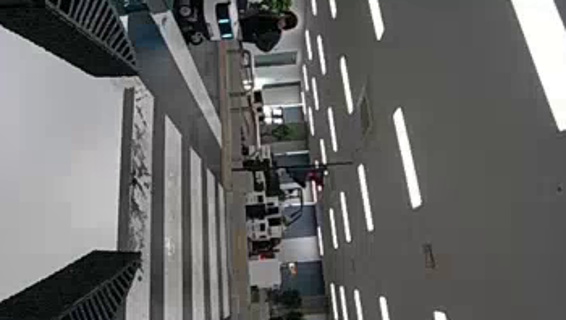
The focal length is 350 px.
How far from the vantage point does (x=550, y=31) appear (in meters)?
2.043

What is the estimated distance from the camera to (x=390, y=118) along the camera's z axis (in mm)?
4986

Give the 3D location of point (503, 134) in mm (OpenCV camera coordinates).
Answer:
(1587, -181, 2608)

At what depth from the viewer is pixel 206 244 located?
4732mm

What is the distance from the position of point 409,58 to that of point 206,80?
127.81 inches

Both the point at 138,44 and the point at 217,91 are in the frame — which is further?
the point at 217,91

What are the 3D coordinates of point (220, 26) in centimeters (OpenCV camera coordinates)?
(-81.1, -172.8, 450.6)

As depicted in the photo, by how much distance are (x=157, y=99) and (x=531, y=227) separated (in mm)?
3137

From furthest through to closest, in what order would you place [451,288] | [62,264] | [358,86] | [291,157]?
[291,157] > [358,86] > [451,288] > [62,264]

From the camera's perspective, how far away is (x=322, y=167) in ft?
22.542

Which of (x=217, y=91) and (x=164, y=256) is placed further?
(x=217, y=91)

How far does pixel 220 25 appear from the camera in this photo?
4.491m

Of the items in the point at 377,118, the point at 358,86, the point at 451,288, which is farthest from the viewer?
the point at 358,86

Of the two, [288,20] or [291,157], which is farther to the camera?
[291,157]

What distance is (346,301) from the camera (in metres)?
9.351

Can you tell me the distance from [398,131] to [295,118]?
8.132 meters

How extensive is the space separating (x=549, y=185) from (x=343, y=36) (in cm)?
591.6

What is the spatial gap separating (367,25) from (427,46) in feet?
7.260

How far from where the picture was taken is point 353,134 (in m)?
7.228

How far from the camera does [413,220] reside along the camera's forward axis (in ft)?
14.702

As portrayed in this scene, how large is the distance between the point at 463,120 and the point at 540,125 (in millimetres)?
888

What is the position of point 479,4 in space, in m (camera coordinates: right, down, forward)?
(1.510, -1.206, 2.779)

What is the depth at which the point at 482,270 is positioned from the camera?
300.8 cm
